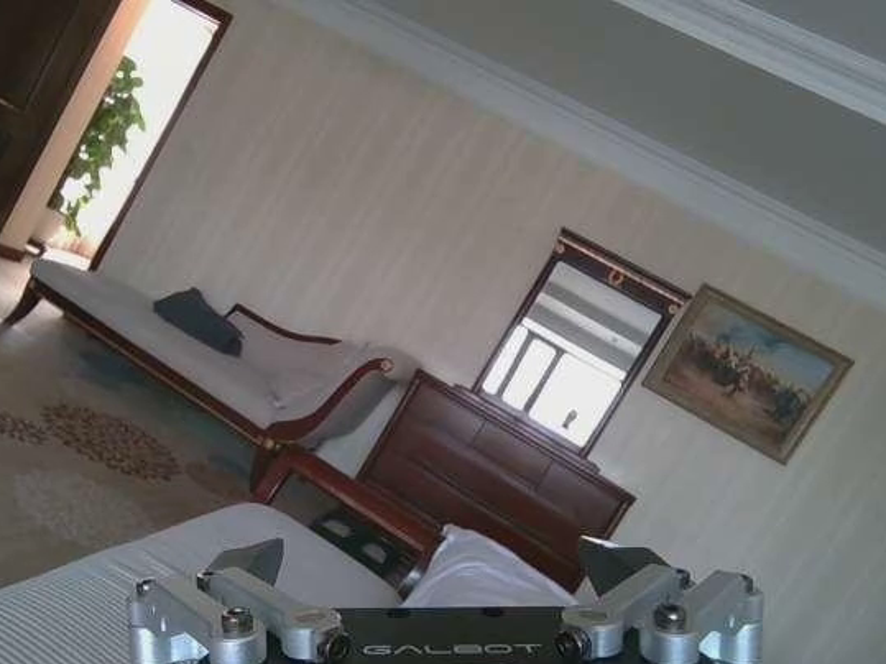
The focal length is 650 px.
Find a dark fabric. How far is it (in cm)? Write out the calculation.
Pixel: (184, 308)
Endpoints: (168, 296), (240, 341)
Size in pixels = √((240 - 168)² + (341 - 296)²) = 85 px
True size ≈ 44.2 cm
Distance from the camera = focal length · true size / size in pixels = 650 · 44.2 / 85 = 338.0 cm
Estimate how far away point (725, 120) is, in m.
2.75
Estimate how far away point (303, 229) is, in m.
3.64
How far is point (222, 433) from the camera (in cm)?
344.4
